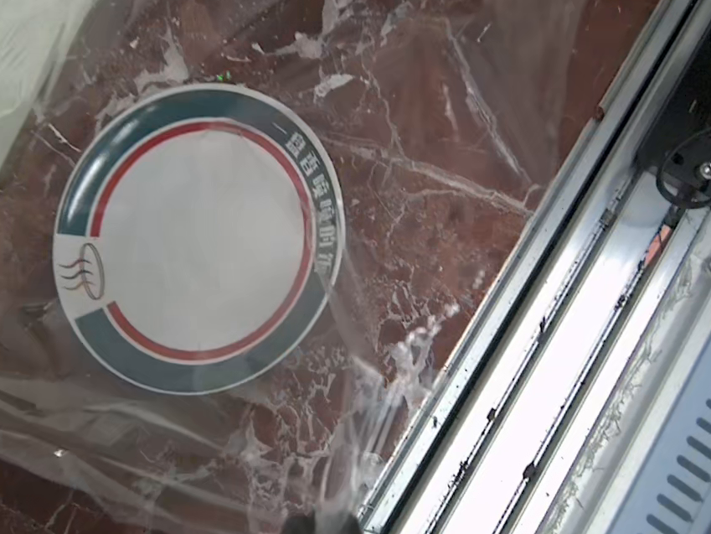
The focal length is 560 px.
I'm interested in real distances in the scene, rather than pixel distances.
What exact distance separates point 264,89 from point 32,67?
16.1 cm

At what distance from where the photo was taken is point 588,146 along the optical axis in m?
0.35

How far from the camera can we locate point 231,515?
1.069ft

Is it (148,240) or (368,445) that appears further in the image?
(148,240)

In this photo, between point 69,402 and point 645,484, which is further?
point 69,402

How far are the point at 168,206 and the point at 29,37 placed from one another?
0.14 meters

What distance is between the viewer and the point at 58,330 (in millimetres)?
350

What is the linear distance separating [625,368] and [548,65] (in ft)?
0.59

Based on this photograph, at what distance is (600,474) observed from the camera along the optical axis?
32.0 cm

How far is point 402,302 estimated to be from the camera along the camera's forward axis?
1.124 ft

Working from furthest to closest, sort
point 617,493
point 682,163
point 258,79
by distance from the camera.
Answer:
point 258,79, point 682,163, point 617,493

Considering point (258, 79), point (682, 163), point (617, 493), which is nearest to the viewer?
point (617, 493)

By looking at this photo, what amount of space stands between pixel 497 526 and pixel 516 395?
66mm

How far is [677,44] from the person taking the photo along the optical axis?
364 mm

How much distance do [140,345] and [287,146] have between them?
14.8 centimetres

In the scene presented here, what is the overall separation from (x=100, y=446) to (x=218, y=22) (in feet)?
0.89

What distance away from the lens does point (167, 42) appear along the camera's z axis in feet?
1.25

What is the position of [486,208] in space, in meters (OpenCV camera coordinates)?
(0.079, -0.035, 0.350)

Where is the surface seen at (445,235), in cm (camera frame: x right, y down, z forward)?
(5.4, -1.9, 34.8)

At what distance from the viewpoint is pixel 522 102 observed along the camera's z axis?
1.183 ft

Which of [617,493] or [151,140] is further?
[151,140]

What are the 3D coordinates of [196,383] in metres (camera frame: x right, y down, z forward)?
(-0.097, 0.065, 0.339)

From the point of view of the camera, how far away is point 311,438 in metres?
0.33
